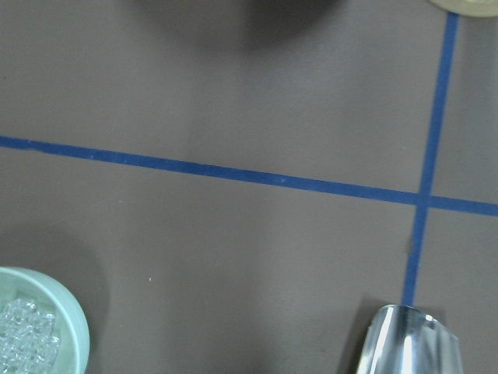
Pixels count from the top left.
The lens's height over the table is 31.1 centimetres.
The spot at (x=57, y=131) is 0.0 centimetres above the table.
